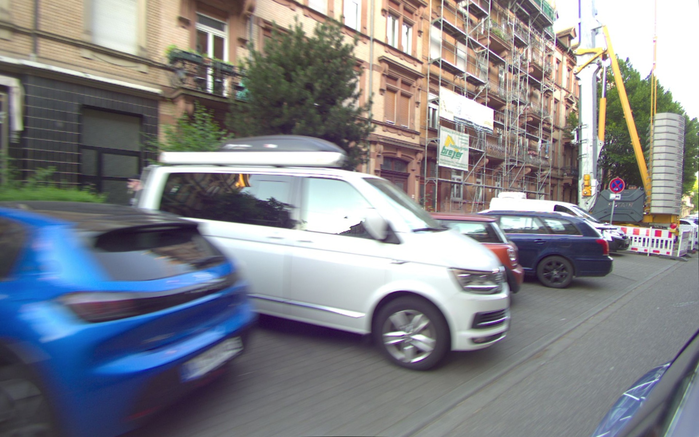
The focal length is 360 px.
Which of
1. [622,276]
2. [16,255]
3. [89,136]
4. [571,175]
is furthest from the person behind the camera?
[571,175]

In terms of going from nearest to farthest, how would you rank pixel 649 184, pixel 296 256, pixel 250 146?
pixel 296 256
pixel 250 146
pixel 649 184

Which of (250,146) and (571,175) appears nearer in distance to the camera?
(250,146)

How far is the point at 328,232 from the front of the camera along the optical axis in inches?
150

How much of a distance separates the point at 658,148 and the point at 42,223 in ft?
65.6

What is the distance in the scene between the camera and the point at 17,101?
8.54 metres

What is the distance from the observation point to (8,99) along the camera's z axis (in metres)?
8.57

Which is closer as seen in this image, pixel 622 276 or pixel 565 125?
pixel 622 276

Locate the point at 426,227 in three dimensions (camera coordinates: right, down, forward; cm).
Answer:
(82, 12, 363)

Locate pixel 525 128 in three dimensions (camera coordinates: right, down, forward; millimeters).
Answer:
(12642, -5824, 25344)

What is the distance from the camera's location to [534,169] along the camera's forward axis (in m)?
28.9

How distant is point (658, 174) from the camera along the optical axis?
49.7ft

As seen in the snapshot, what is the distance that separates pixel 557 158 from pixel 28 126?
3664cm

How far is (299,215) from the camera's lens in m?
3.96

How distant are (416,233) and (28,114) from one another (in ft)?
33.4

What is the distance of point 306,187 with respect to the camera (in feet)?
12.9

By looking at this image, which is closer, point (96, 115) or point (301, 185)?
point (301, 185)

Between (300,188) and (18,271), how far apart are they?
244 centimetres

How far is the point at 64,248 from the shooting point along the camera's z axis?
2.14 m

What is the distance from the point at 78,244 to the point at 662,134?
65.6 ft

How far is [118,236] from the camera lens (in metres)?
2.33

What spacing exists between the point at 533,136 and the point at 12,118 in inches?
1167

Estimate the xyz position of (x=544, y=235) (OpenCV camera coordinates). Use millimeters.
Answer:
(4289, 437, 7759)
